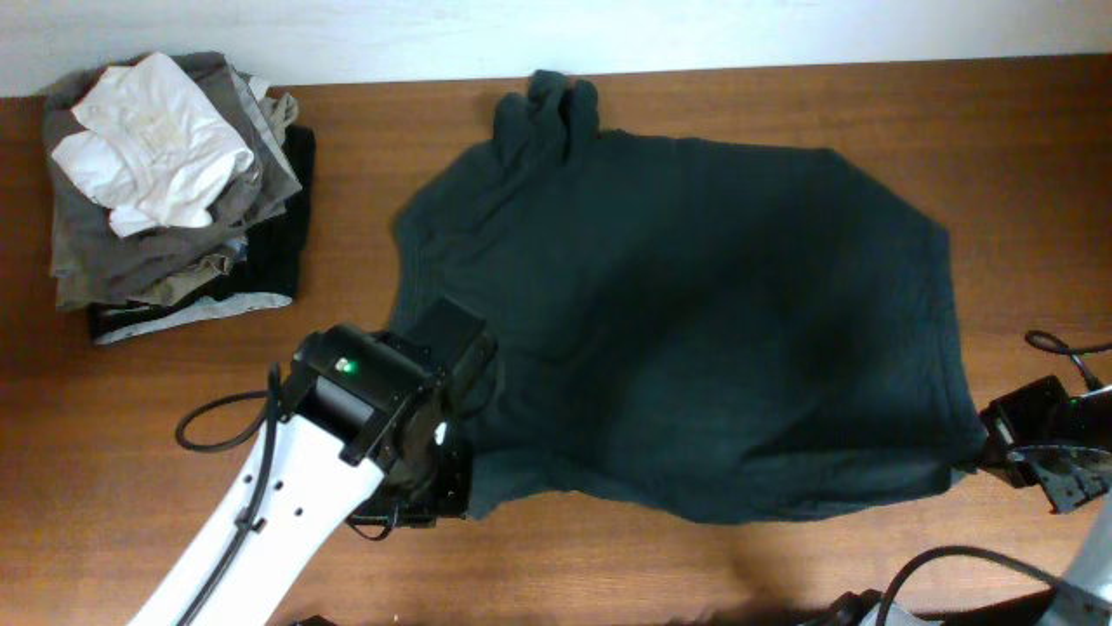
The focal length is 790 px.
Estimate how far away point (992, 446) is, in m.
0.678
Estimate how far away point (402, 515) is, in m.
0.593
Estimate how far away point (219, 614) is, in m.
0.403
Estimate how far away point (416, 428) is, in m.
0.459
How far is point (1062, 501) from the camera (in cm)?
63.8
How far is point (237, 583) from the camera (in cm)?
40.9
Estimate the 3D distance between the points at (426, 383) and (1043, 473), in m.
0.512
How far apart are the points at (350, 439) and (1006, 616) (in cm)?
37.1
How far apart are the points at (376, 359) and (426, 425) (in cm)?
5.1
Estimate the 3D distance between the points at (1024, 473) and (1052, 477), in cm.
2.3
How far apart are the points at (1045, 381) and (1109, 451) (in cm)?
10.3
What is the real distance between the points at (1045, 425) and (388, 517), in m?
0.523
